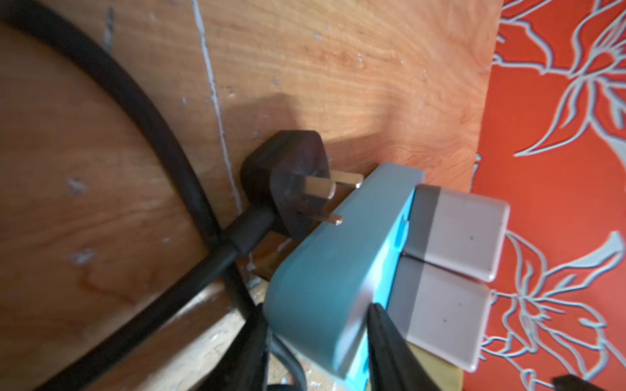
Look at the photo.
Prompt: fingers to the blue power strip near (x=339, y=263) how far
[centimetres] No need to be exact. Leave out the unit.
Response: 3

